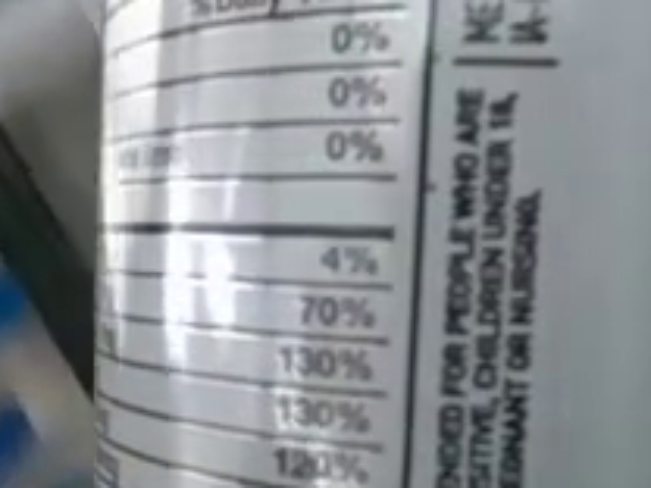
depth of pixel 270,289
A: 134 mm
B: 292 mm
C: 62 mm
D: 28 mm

C: 62 mm

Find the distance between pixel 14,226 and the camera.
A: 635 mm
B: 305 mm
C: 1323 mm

A: 635 mm

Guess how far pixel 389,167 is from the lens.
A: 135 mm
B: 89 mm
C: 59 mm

C: 59 mm

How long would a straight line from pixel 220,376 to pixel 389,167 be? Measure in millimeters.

17 mm.

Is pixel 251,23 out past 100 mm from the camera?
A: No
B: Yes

A: No

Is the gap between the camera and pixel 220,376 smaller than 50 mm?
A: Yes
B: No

B: No

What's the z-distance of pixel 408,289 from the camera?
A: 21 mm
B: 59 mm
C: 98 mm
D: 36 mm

B: 59 mm

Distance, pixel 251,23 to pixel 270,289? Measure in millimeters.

16 mm.

